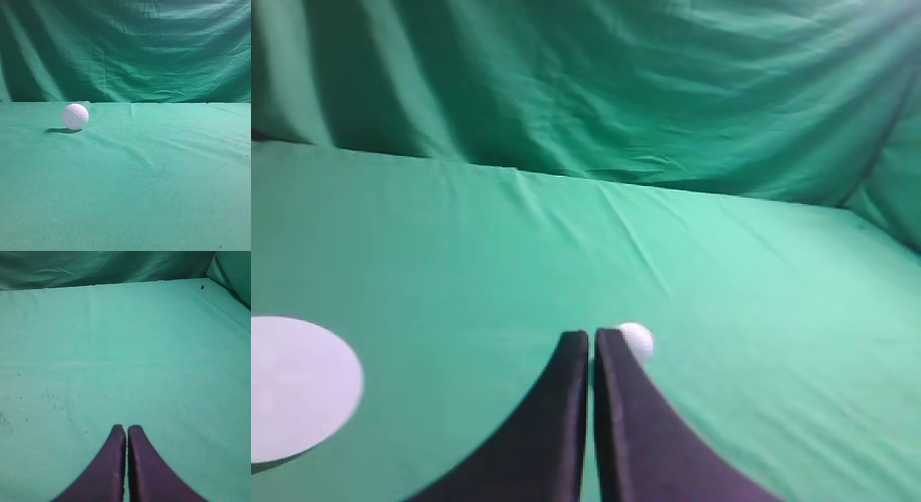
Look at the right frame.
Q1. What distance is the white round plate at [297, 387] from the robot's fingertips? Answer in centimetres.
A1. 29.6 centimeters

